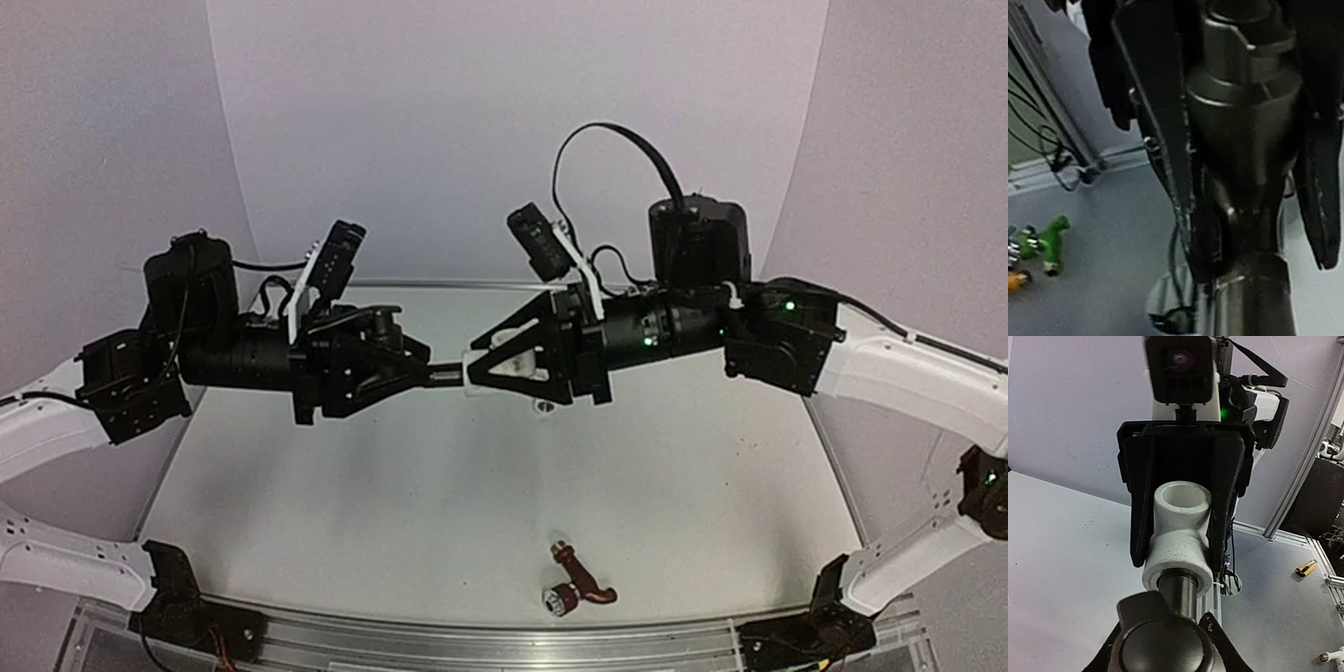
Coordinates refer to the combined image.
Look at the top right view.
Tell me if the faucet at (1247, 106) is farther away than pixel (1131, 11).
No.
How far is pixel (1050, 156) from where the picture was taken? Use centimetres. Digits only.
84.3
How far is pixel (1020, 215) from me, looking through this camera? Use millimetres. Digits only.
840
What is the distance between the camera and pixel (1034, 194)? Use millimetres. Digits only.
864
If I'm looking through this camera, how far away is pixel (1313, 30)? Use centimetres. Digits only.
13.5
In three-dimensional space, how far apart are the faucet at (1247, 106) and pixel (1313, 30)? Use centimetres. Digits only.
3.9
